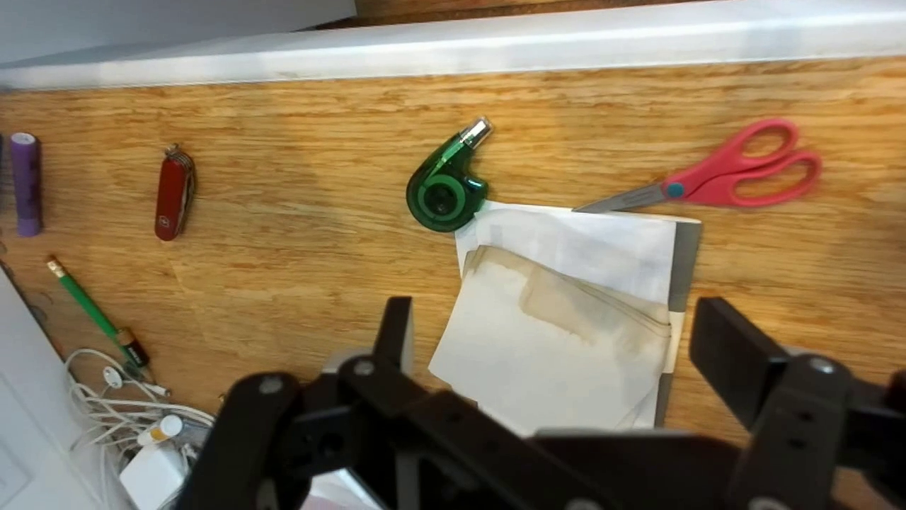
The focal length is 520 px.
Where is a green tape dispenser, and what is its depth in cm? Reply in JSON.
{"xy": [443, 195], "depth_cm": 34.4}
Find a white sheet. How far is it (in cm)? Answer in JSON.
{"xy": [581, 244], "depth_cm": 34.4}
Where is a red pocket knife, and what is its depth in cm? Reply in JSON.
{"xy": [173, 195], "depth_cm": 42.7}
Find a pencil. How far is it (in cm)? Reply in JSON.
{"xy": [88, 304], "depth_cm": 56.1}
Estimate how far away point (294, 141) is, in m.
0.38
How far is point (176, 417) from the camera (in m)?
0.60
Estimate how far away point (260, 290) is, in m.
0.47
